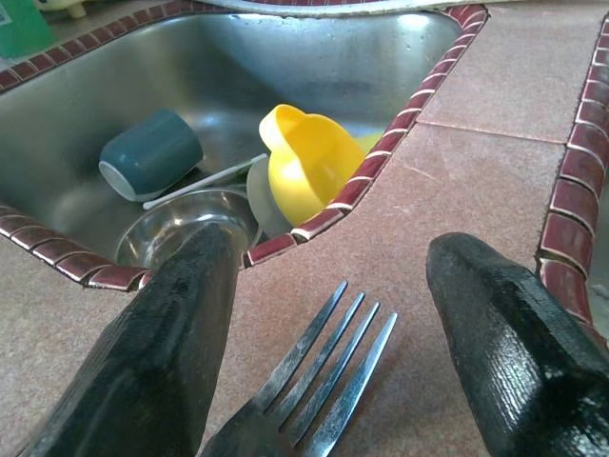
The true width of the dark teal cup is 7.7 centimetres.
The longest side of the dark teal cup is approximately 10.9 centimetres.
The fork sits 9.7 centimetres from the camera.
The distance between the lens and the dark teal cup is 41.6 centimetres.
